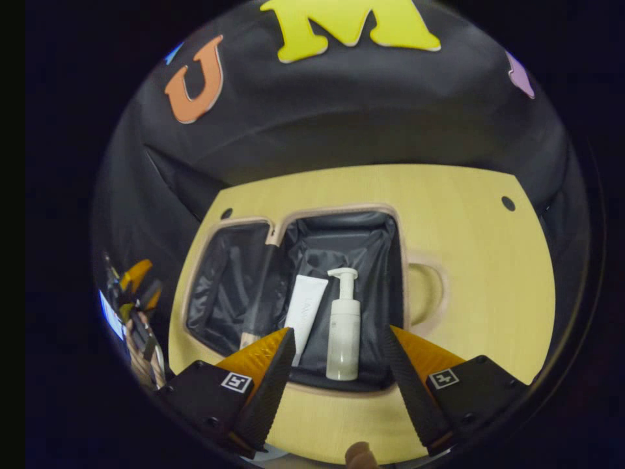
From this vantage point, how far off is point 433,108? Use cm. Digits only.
39.1
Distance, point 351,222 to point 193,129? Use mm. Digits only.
453
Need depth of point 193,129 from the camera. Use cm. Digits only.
40.2
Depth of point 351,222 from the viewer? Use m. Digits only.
0.355
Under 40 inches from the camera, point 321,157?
Yes.
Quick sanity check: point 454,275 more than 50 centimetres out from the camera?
No.
